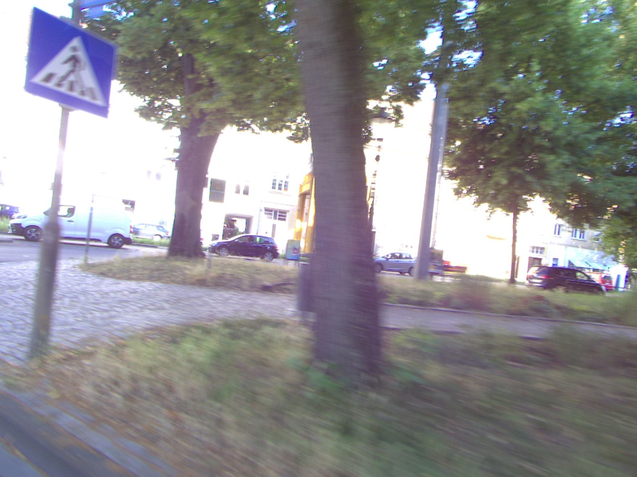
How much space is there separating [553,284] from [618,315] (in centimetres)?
1392

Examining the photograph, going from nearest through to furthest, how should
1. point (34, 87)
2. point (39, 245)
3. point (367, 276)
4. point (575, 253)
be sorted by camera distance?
point (367, 276) < point (34, 87) < point (39, 245) < point (575, 253)

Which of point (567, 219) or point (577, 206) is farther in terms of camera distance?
point (567, 219)

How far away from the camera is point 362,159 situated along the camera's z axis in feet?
9.99

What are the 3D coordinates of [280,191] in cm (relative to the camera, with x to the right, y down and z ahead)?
(-375, -442, 3915)

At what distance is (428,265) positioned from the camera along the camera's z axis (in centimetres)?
1250

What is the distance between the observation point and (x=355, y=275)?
297cm

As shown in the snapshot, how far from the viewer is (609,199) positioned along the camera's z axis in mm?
11749

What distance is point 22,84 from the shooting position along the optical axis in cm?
347

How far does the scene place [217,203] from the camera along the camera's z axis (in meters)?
8.50

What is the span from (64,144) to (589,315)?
125 ft

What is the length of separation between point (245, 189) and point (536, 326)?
132ft

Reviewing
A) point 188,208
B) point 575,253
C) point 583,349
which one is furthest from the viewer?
point 575,253

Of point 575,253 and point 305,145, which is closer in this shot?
point 305,145

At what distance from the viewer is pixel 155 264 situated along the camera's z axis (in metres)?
9.62

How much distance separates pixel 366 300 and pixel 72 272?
8.08 m

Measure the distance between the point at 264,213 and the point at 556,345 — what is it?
35.6 meters

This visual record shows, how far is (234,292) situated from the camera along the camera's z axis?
780 centimetres

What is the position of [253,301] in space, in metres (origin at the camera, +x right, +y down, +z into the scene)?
(-1.14, 1.06, 6.89)

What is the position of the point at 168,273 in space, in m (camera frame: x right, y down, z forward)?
(-3.30, 0.74, 8.78)

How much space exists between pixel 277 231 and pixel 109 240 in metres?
20.7

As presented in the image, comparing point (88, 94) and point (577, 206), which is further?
point (577, 206)

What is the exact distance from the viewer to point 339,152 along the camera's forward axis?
9.82ft
